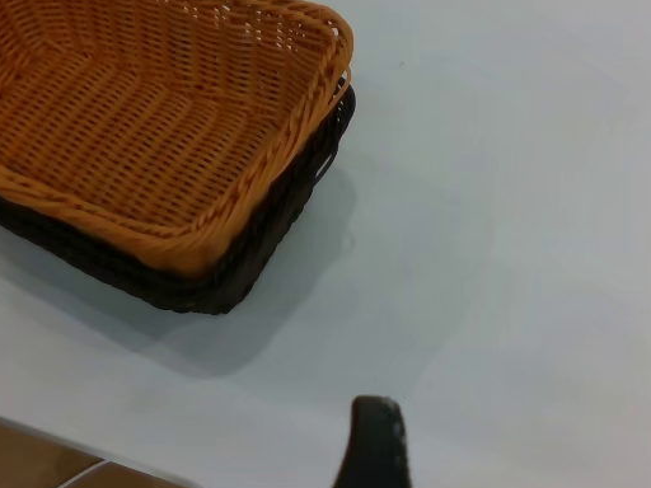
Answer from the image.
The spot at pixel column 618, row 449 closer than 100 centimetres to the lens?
yes
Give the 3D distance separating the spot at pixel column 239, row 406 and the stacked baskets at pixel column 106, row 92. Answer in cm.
26.2 centimetres
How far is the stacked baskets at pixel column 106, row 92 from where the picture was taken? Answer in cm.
58.3 centimetres
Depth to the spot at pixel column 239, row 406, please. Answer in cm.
49.4 centimetres
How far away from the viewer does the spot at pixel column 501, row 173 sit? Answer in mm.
599 millimetres
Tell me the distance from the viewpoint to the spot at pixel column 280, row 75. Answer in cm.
52.3 centimetres
